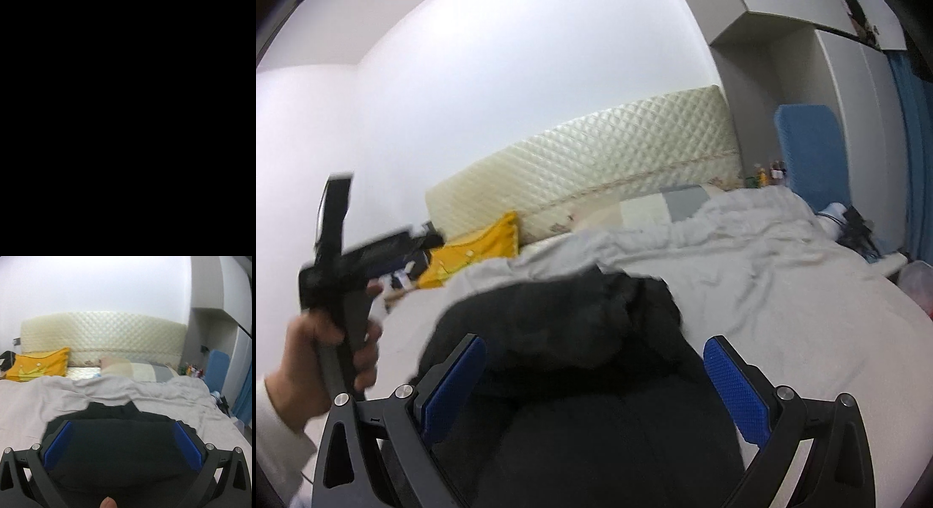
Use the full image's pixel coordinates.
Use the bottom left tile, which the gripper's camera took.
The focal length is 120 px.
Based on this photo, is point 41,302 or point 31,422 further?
point 41,302

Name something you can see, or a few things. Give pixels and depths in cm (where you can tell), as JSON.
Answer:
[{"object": "quilted cream headboard", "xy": [104, 333], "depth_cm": 100.7}, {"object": "folded blanket", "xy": [144, 370], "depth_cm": 89.1}, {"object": "pale grey bed cover", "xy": [19, 407]}, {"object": "blue board", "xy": [216, 370], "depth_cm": 88.0}, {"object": "large black garment", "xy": [121, 442]}, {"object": "yellow pillow", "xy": [40, 366], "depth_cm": 80.0}]

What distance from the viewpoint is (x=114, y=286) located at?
34.37 inches

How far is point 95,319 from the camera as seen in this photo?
3.081 ft

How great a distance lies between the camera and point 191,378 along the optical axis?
2.923ft

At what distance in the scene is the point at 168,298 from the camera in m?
0.99

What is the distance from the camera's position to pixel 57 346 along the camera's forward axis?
0.96 m

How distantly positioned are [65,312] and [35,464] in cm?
117.2

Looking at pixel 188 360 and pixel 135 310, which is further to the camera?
pixel 188 360

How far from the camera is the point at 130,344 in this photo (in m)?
1.08

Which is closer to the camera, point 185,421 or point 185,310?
point 185,421

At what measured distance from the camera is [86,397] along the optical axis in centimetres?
59.7

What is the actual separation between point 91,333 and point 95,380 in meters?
0.56

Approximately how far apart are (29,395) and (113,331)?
84.6 cm

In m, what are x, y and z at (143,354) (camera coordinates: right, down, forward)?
(0.171, -0.267, 1.135)

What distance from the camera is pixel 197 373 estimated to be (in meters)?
1.28

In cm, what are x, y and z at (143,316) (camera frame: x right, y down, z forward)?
(16.6, -61.0, 99.1)

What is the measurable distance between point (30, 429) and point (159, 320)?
1.27 m
